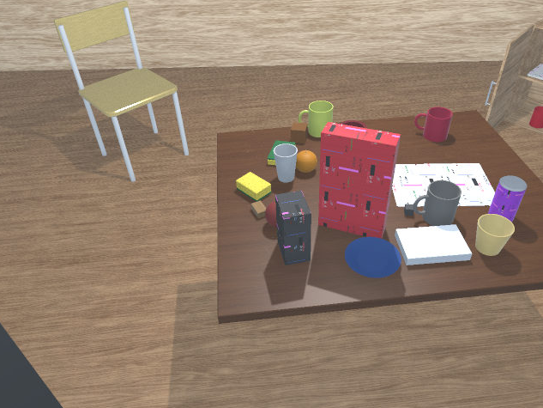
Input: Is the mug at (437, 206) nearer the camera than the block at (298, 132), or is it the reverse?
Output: mug
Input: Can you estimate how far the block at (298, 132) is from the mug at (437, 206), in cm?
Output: 56
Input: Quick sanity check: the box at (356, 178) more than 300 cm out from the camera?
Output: No.
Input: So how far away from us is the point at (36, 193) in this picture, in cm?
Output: 262
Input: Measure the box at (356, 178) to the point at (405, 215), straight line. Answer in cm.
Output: 26
